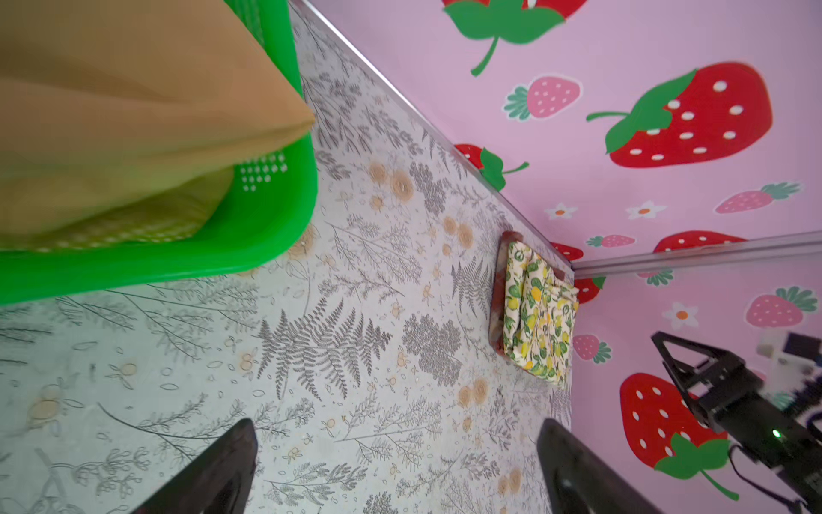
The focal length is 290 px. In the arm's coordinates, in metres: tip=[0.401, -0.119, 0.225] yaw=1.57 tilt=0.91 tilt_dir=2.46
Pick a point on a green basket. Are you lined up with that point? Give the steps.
Green basket: pixel (261, 218)
Going straight down, the gripper lands at: (243, 370)
Gap right in the image ≈ -0.014 m (measured in the arm's xy plane; from this camera angle, the point appears right of the landing spot)
Gap up in the image ≈ 0.108 m
Image right, in the arm's axes = (cos(yaw), sin(yaw)) = (cos(1.57), sin(1.57)) = (0.001, 1.000)
Image up, in the arm's axes = (-sin(yaw), cos(yaw)) = (-1.000, 0.001)
Move = gap right * image right + gap up * image up = -0.014 * (0.001, 1.000) + 0.108 * (-1.000, 0.001) = (-0.108, -0.014) m
Target = tip + move = (0.401, -0.119) + (-0.108, -0.014) = (0.293, -0.133) m
Length of the move = sqrt((-0.108)^2 + (-0.014)^2) = 0.109 m
Lined up (within 0.02 m)? 0.109 >= 0.02, so no
